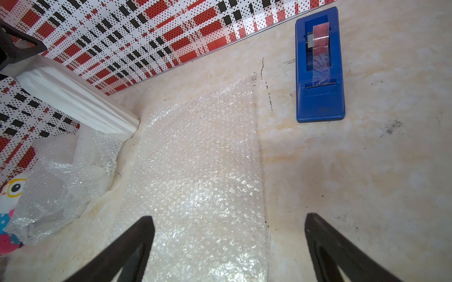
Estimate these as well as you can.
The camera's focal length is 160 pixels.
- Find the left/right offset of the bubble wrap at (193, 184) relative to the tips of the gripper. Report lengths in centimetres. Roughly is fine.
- 6 centimetres to the left, roughly.
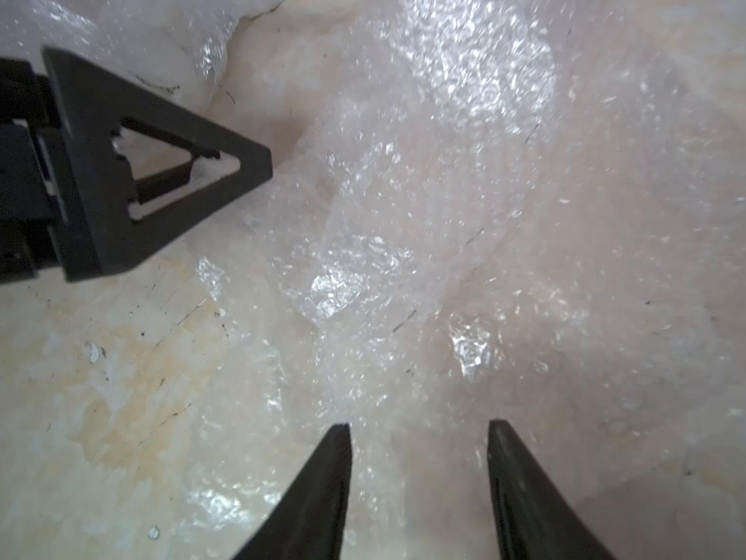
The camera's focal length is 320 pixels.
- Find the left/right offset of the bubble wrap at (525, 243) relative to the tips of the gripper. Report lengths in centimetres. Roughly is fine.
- 6 centimetres to the right, roughly.
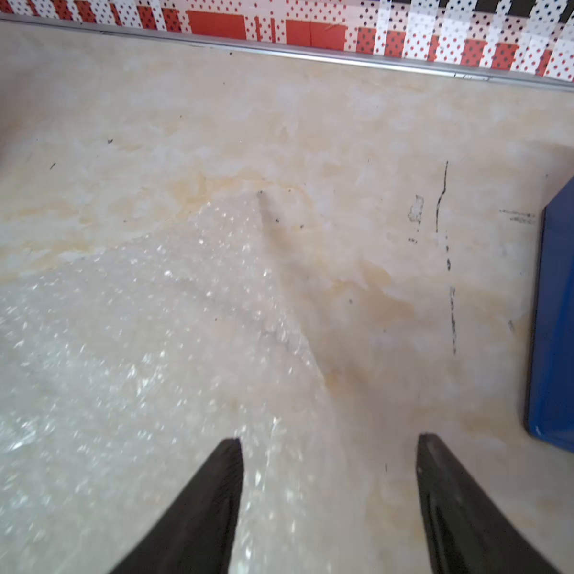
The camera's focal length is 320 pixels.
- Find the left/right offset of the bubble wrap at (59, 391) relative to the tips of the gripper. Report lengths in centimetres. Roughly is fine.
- 16 centimetres to the left, roughly.
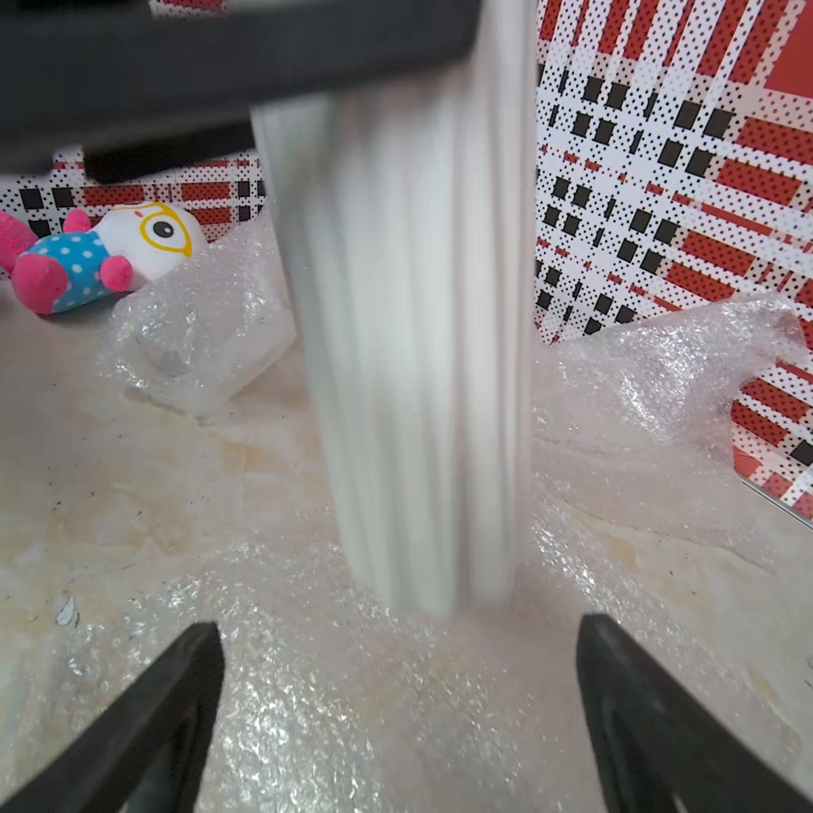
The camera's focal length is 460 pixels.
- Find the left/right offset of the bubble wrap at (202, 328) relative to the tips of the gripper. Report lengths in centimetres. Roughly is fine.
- 16 centimetres to the left, roughly.
